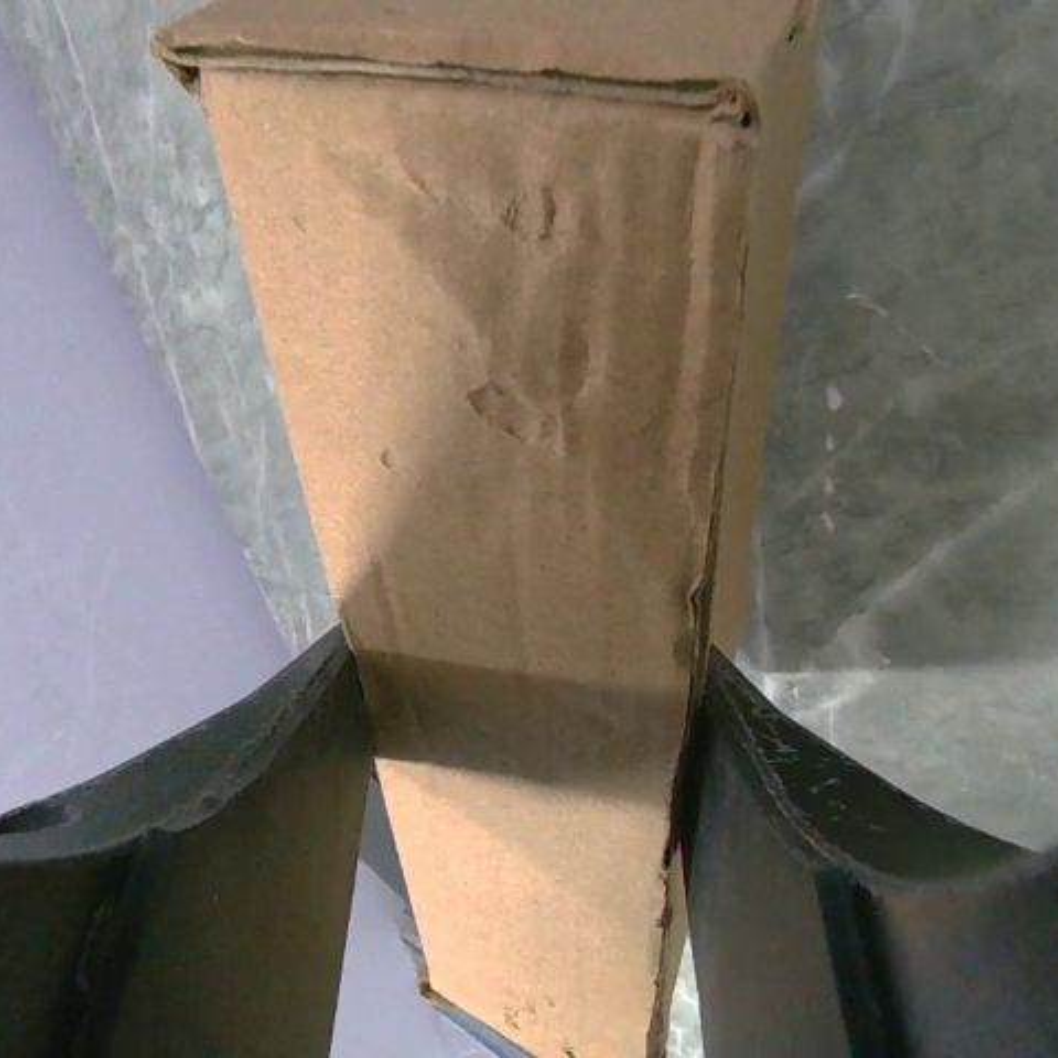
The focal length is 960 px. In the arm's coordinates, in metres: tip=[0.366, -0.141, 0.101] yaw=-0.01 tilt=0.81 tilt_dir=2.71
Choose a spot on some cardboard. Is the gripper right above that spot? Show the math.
Cardboard: pixel (512, 164)
Going straight down, the gripper lands at: (835, 451)
Offset right in the image ≈ 0.023 m (measured in the arm's xy plane; from this camera angle, the point appears left of the landing spot)
Offset up in the image ≈ 0.079 m
Image right, in the arm's axes = (cos(yaw), sin(yaw)) = (cos(-0.01), sin(-0.01)) = (1.000, -0.010)
Image up, in the arm's axes = (-sin(yaw), cos(yaw)) = (0.010, 1.000)
Move = offset right · image right + offset up · image up = 0.023 · (1.000, -0.010) + 0.079 · (0.010, 1.000) = (0.024, 0.079) m
Goal = tip + move = (0.366, -0.141) + (0.024, 0.079) = (0.390, -0.062) m
Length of the move = √(0.024² + 0.079²) = 0.083 m
Lined up (within 0.02 m)? 0.083 ≥ 0.02, so no
